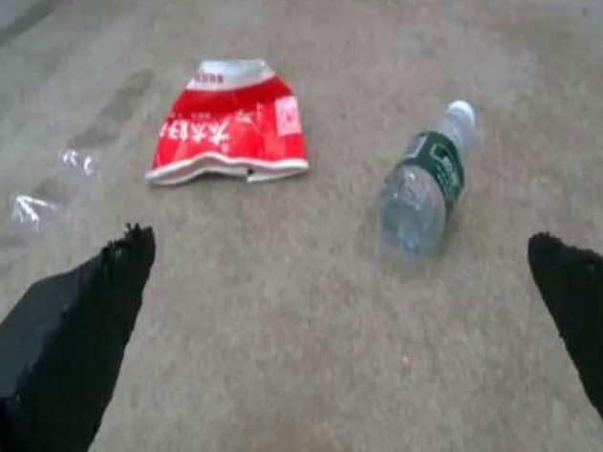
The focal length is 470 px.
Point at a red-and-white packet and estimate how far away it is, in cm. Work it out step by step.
Position in the image: (234, 124)
Opposite edges: (163, 123), (300, 119)
Size in pixels = sqrt((300 - 163)**2 + (123 - 119)**2) = 137 px
Actual size ~ 14.7 cm
Depth = focal length * actual size / size in pixels = 470 * 14.7 / 137 = 50.4 cm
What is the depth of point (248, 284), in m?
0.40
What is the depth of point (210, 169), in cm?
47.4
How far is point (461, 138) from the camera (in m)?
0.44
